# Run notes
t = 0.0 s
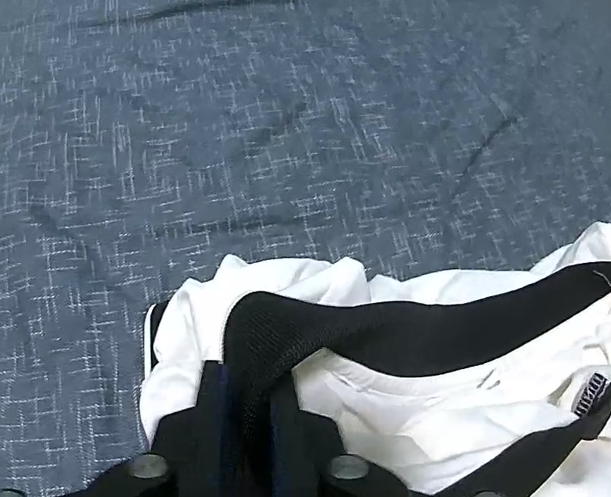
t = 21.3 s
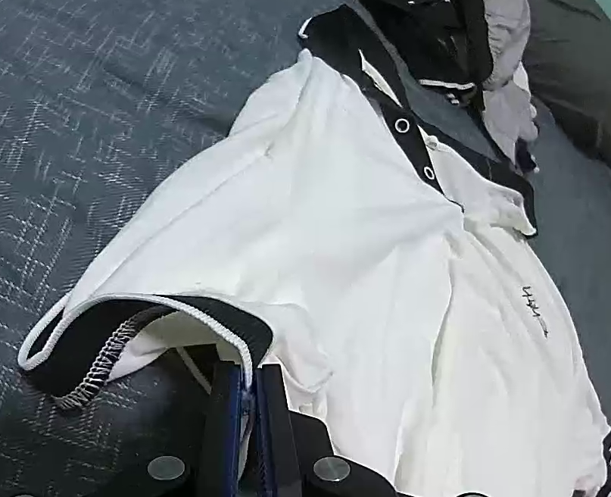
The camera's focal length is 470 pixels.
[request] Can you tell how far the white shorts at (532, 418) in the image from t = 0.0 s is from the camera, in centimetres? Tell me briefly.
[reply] About 17.1 cm from the camera.
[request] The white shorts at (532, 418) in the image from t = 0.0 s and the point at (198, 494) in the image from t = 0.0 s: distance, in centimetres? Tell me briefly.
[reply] Approximately 15.4 cm.
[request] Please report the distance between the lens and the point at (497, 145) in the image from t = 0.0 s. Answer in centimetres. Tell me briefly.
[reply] Its depth is about 32.2 cm.
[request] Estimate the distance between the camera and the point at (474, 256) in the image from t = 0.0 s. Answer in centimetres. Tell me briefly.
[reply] Looks like 27.6 cm.
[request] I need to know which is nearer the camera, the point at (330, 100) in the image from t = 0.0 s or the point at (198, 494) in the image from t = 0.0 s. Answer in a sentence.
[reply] The closer one is the point at (198, 494) in the image from t = 0.0 s.
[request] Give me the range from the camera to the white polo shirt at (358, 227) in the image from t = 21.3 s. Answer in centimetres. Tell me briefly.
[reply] It's 24.4 cm away.
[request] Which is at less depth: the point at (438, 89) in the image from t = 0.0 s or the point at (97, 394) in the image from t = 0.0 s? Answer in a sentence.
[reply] The point at (97, 394) in the image from t = 0.0 s is nearer.
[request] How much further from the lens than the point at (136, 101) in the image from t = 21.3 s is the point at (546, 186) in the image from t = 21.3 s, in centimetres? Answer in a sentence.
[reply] The point at (546, 186) in the image from t = 21.3 s is farther by 43.1 cm.
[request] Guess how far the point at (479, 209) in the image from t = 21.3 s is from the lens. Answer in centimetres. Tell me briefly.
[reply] 39.3 cm or so.
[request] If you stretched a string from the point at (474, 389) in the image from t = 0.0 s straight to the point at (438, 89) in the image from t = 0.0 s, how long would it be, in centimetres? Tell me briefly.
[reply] It comes to 23.7 cm.
